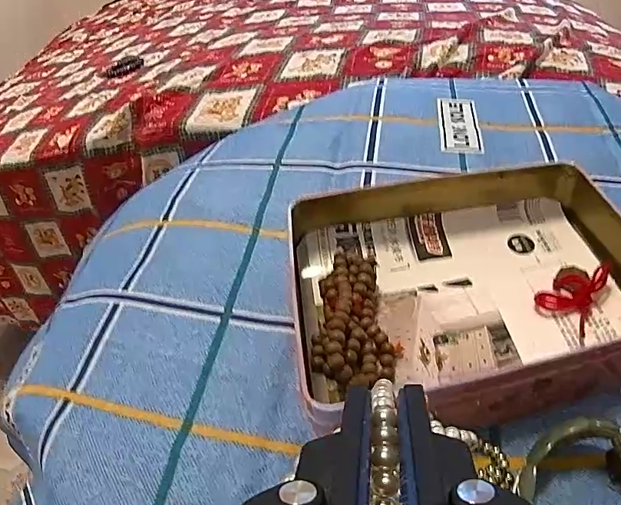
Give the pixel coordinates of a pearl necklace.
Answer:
[384, 462]

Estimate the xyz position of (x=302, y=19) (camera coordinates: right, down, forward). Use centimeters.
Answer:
(-2.9, -45.1, 84.0)

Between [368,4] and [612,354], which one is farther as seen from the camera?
[368,4]

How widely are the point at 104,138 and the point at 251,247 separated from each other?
38.8cm

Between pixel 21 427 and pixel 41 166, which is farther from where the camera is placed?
pixel 41 166

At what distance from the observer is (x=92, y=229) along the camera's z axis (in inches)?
26.87

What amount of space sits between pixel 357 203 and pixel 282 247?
0.206 ft

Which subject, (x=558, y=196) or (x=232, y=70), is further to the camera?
(x=232, y=70)

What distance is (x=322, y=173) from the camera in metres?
0.376

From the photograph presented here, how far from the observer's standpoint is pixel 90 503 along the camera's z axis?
7.33 inches

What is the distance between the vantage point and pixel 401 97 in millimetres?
453

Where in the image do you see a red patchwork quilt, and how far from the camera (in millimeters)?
[298, 55], 623 millimeters

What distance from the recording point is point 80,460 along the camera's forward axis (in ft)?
0.671

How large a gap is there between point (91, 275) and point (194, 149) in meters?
0.278

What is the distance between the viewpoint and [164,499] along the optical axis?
19.1 cm

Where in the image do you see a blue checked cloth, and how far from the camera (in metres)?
(190, 331), 0.272 metres

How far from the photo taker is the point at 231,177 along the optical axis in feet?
1.266

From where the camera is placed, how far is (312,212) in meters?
0.299

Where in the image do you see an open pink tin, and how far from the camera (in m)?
(528,397), 0.191 m

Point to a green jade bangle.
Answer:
(586, 425)

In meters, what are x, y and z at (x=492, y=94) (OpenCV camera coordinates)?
(0.183, -0.166, 0.445)

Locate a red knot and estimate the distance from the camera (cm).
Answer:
[578,289], 24.8 cm

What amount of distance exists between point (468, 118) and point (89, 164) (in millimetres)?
494
